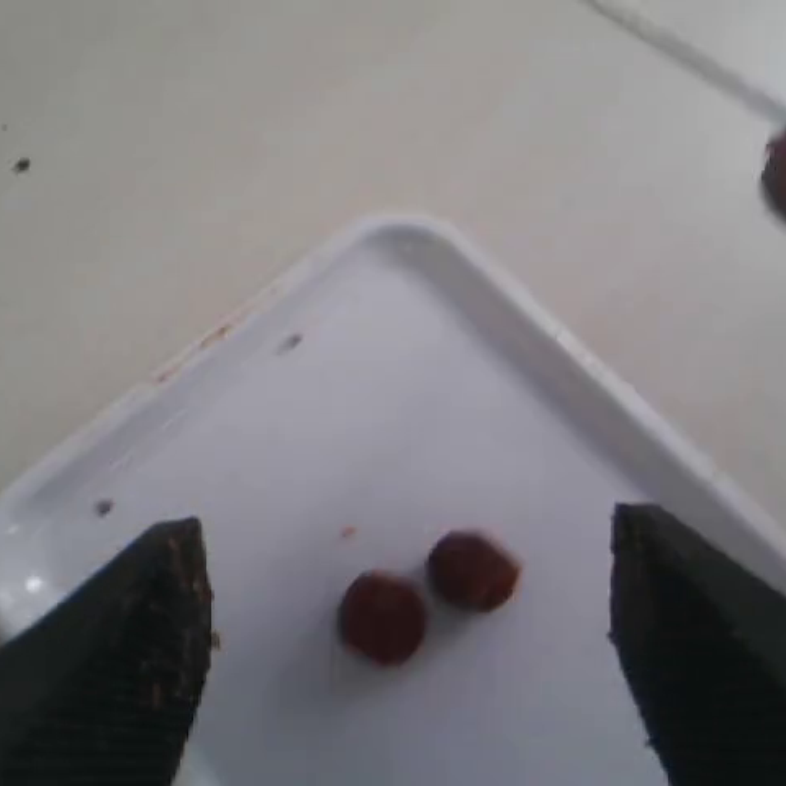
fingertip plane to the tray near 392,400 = 5.9 inches.
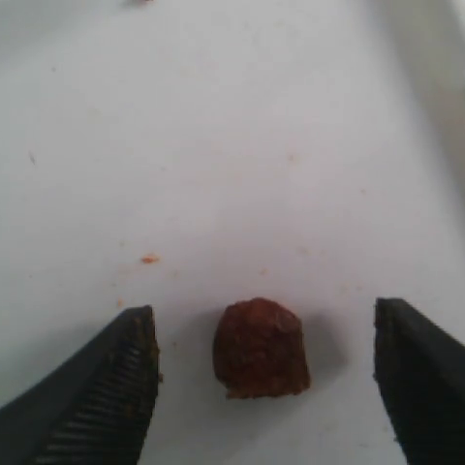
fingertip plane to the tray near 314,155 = 1.0 inches.
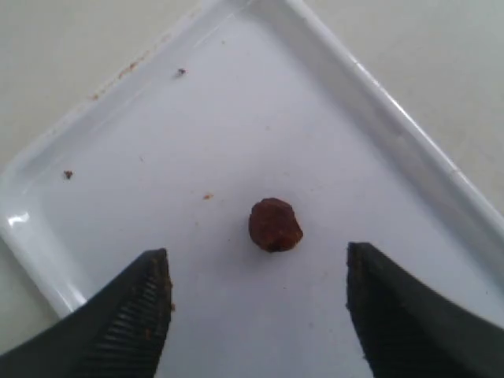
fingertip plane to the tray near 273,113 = 4.0 inches.
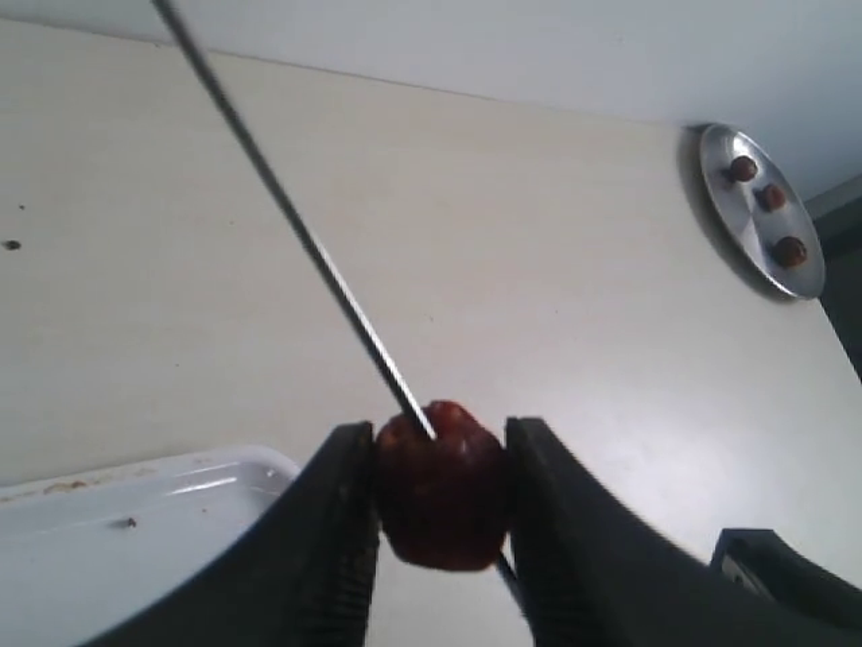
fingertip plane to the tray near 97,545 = 3.5 inches.
